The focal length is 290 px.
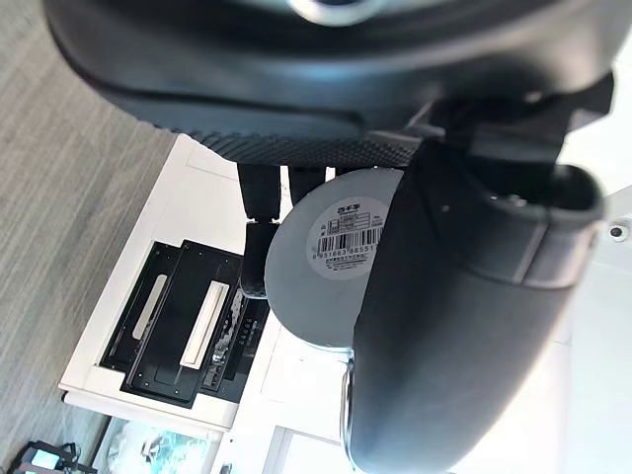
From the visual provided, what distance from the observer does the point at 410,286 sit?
0.168 feet

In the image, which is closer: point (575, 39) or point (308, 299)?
point (575, 39)

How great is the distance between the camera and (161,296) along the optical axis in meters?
1.04

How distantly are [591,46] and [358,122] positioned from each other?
3.2cm

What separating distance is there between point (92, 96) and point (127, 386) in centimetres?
99.2

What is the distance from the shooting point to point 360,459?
76mm

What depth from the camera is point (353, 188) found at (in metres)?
0.11

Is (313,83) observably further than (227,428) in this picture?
No

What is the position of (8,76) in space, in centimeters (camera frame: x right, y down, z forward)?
(-83.3, -45.3, 73.2)

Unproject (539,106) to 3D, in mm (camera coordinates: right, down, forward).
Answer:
(31, -21, 43)

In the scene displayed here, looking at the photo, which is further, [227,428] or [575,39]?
[227,428]

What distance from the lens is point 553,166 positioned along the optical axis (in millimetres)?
45

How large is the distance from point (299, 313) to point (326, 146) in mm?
55

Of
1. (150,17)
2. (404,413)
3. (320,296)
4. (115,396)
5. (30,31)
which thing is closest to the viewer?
(150,17)

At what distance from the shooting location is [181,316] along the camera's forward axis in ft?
3.37

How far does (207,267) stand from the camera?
42.66 inches

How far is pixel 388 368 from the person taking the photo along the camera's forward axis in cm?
5.9

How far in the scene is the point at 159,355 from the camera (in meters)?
0.99

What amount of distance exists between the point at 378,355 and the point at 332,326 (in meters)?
0.04

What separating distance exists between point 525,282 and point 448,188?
0.059 ft

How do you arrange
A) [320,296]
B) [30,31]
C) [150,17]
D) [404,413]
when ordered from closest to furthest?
[150,17] → [404,413] → [320,296] → [30,31]

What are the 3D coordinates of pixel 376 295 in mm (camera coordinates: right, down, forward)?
(10, 9, 60)
